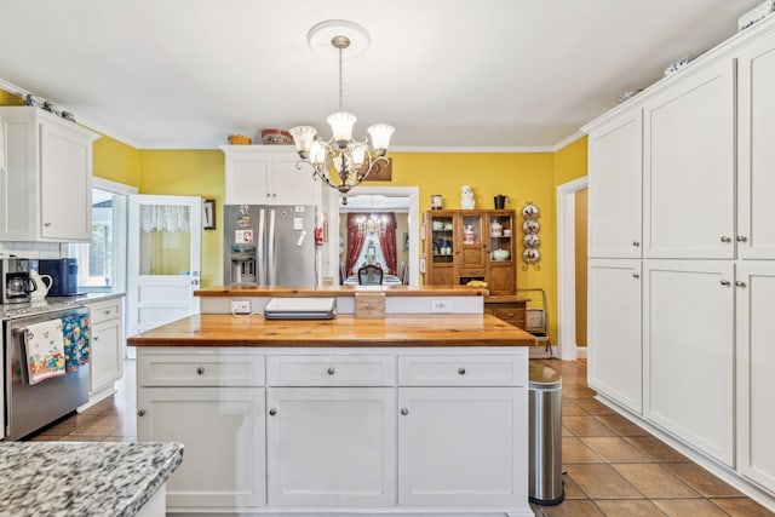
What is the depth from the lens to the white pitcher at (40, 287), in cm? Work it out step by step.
Edge pixels: (36, 270), (36, 302)
Actual size across the view ≈ 23.0 cm
Apparent size = 302 − 270 = 32 px
Focal length ≈ 410 px
Depth = focal length × actual size / apparent size = 410 × 23.0 / 32 = 294.7 cm
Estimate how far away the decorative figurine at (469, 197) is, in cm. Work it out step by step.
Edge pixels: (467, 184), (467, 209)
Actual size across the view ≈ 29.4 cm
Apparent size = 209 − 184 = 25 px
Depth = focal length × actual size / apparent size = 410 × 29.4 / 25 = 482.2 cm
